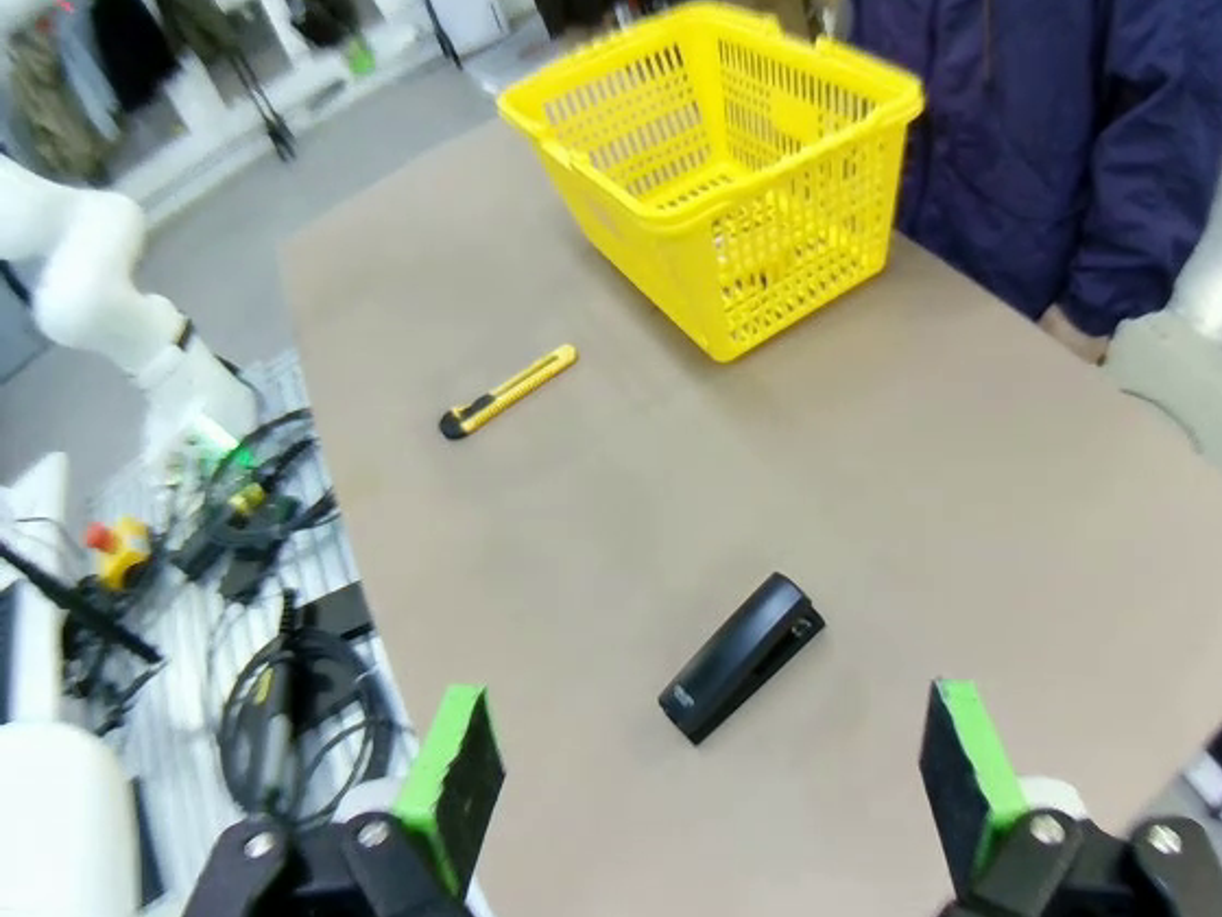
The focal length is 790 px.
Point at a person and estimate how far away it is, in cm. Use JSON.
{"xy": [1026, 88], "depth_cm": 65.2}
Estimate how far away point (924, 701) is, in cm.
46.9
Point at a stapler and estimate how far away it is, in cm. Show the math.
Position in the image: (743, 660)
Endpoints: (674, 724), (803, 595)
Apparent size = √((803 - 674)² + (724 - 595)²) = 182 px
Real size ≈ 11.4 cm
Depth = focal length · real size / apparent size = 790 · 11.4 / 182 = 49.5 cm
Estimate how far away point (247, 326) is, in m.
2.595
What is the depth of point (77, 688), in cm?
76.8
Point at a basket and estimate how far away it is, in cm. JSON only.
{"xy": [721, 160], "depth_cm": 86.2}
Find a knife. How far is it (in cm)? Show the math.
Position in the image: (507, 389)
Endpoints: (441, 433), (577, 354)
Apparent size = √((577 - 441)² + (433 - 354)²) = 157 px
Real size ≈ 14.6 cm
Depth = focal length · real size / apparent size = 790 · 14.6 / 157 = 73.5 cm
